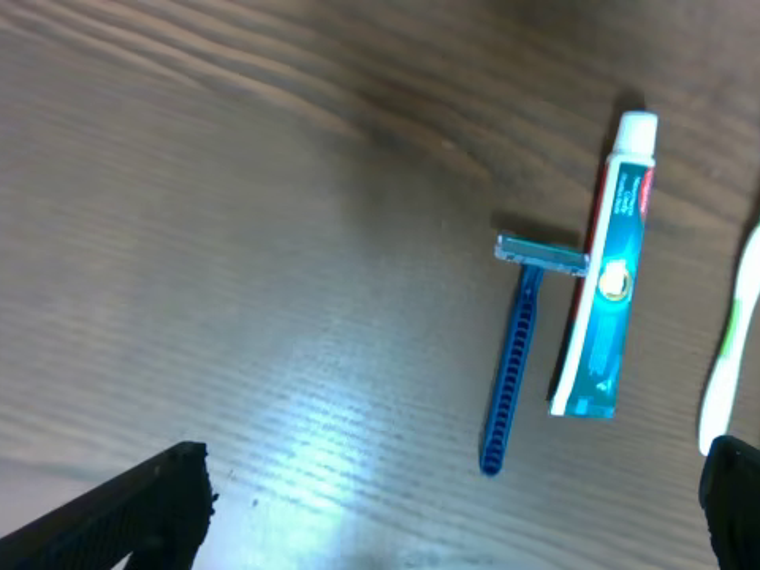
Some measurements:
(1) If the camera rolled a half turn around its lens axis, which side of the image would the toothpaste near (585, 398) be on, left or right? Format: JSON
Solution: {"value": "left"}
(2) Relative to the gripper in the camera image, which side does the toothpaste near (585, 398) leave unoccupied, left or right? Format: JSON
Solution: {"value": "left"}
